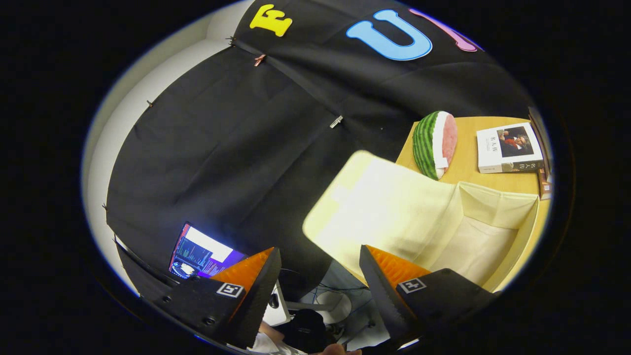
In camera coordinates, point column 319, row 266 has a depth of 45.9 in.
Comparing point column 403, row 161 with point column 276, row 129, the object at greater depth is point column 276, row 129.
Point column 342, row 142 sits 40.5 in from the camera.
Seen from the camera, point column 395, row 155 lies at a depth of 40.9 in.
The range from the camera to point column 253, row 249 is 36.3 in.
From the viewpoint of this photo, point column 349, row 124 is 40.4 in away.
